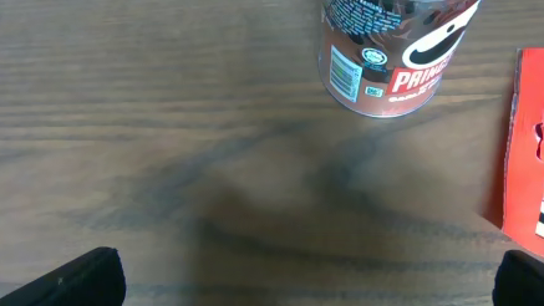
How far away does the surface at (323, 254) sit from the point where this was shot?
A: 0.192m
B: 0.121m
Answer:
A
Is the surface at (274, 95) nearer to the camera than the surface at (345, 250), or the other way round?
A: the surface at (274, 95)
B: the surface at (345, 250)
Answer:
B
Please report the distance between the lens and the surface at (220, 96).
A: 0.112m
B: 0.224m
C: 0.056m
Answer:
B
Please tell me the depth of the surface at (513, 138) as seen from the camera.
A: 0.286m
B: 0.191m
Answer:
B
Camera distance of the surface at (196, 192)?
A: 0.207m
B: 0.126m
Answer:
A
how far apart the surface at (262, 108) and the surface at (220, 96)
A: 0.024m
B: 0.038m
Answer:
A
